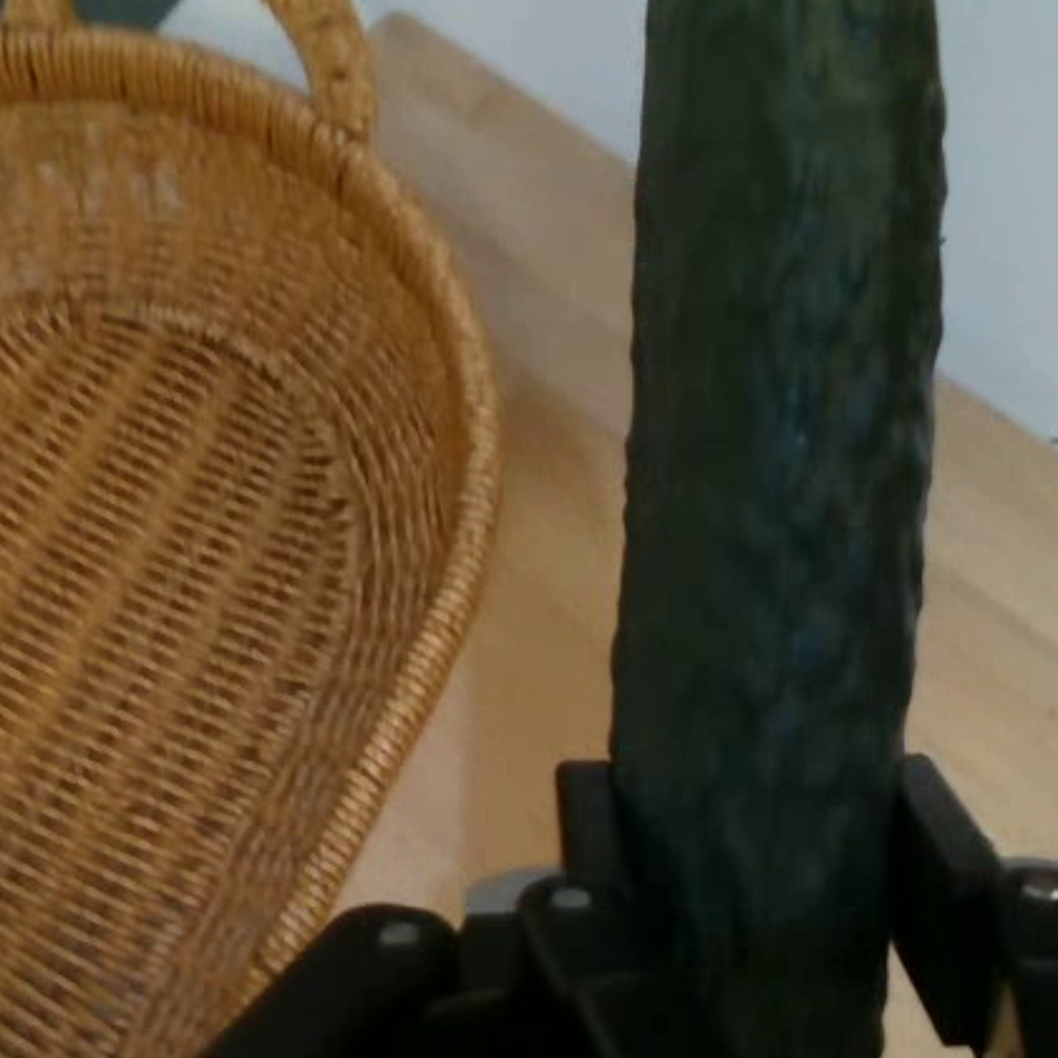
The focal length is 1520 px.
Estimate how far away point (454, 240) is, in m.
0.45
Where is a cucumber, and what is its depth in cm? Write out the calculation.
Pixel: (794, 182)
Edges: (625, 519), (921, 534)
Span in pixels = sqrt((921 - 625)^2 + (534 - 519)^2) = 296 px
Real span ≈ 3.1 cm
Distance from the camera = focal length * real span / span in pixels = 1520 * 3.1 / 296 = 15.9 cm
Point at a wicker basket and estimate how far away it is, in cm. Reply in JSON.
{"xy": [99, 306], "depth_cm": 45.6}
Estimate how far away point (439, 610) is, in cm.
32.8
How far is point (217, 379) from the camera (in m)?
0.44
